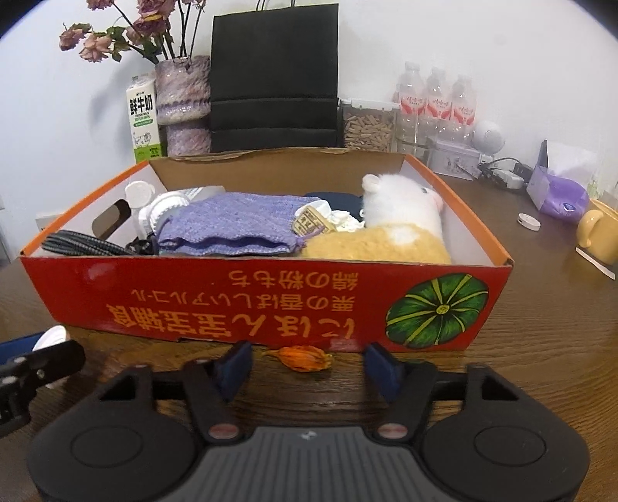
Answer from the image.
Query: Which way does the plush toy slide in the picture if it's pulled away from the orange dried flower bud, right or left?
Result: Right.
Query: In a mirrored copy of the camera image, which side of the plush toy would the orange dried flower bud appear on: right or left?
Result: Right.
